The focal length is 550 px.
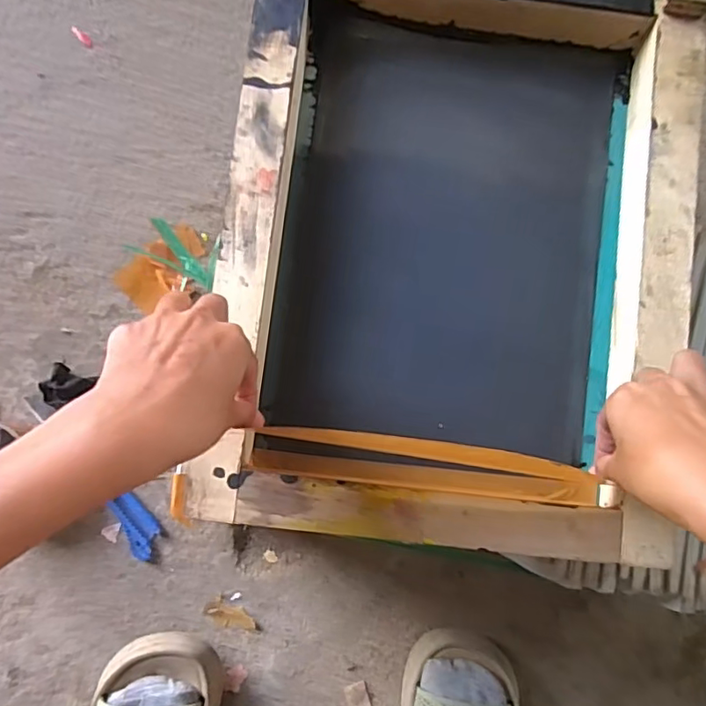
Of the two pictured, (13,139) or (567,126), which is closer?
(567,126)

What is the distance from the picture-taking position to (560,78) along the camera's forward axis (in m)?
0.456

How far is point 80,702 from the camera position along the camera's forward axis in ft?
1.511

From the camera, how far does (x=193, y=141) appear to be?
1.895 feet

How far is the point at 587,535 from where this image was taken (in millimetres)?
342

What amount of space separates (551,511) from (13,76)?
0.635 metres

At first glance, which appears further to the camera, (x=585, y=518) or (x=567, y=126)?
(x=567, y=126)

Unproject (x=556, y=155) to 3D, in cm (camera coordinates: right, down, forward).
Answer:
(15.4, -14.6, 43.9)

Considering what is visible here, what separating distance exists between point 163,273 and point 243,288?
0.205 meters

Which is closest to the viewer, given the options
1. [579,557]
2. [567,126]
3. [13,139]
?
[579,557]

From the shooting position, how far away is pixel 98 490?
8.72 inches

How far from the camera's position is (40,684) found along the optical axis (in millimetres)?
467

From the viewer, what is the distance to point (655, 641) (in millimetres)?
493

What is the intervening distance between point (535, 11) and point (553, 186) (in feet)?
0.403

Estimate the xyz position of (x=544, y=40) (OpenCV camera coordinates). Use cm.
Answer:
(14.9, -23.7, 46.1)

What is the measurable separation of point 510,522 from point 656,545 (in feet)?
0.315

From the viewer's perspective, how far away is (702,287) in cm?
42.1

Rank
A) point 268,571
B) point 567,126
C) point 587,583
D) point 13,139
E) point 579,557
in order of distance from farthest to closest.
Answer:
point 13,139
point 268,571
point 567,126
point 587,583
point 579,557

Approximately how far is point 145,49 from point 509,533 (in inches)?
22.62

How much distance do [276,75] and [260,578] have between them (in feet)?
1.351

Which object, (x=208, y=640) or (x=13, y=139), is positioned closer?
(x=208, y=640)

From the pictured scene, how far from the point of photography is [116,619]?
1.569 feet

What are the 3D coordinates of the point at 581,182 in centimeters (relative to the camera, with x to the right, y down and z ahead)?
(17.2, -12.4, 43.3)
